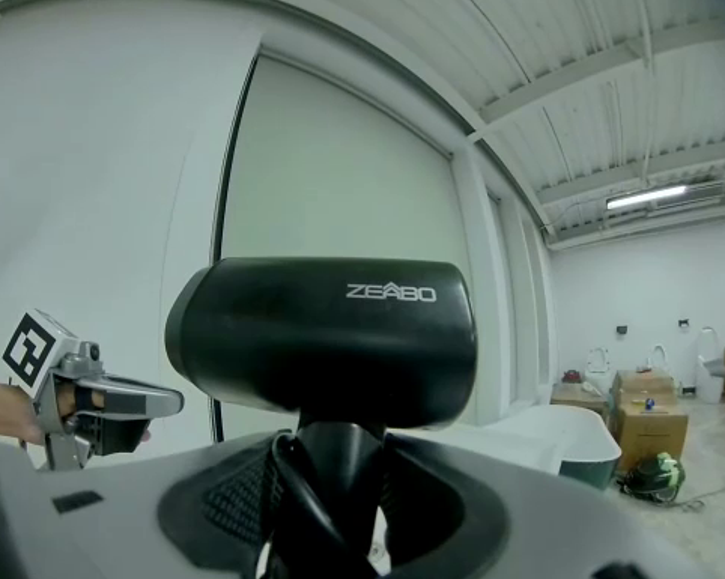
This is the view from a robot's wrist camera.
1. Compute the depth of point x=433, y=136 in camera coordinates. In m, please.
1.668 m
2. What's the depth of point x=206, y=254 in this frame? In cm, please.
43.7 cm
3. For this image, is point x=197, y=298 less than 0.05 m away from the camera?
no
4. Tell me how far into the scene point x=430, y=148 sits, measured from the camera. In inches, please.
67.3 in
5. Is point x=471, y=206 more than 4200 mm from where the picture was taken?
no
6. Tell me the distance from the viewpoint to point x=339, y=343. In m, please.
0.088 m
